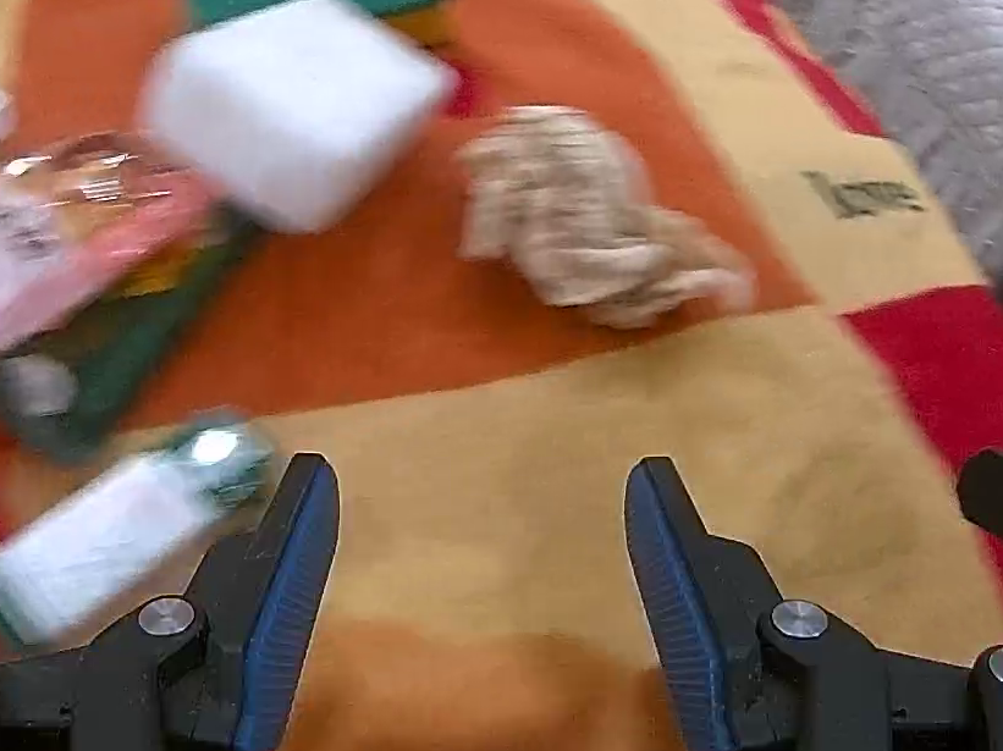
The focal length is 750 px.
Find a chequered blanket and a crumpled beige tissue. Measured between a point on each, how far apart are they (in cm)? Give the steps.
Chequered blanket: pixel (528, 429), depth ≈ 19.3 cm
Crumpled beige tissue: pixel (595, 221), depth ≈ 20.0 cm
Gap in the image plane ≈ 5.8 cm
Depth gap = 20.0 − 19.3 = 0.7 cm
Distance = √(gap in the image plane² + depth gap²) = √(5.8² + 0.7²) = 5.8 cm
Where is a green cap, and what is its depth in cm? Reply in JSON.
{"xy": [224, 458], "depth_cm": 15.2}
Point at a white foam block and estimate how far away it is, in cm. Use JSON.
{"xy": [296, 111], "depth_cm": 17.7}
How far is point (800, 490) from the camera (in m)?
0.186
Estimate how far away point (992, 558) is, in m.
0.177
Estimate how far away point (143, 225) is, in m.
0.178
